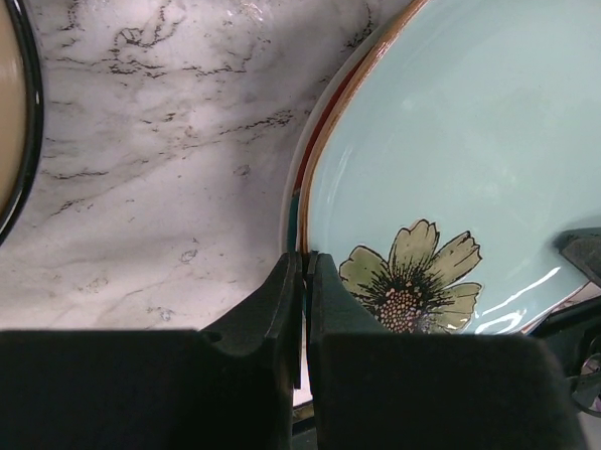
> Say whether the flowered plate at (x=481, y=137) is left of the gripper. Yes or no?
no
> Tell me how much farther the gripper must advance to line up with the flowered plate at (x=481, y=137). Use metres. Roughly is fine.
0.06 metres from the fingertips.
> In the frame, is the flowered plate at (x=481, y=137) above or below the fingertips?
In the frame, the flowered plate at (x=481, y=137) is above the fingertips.
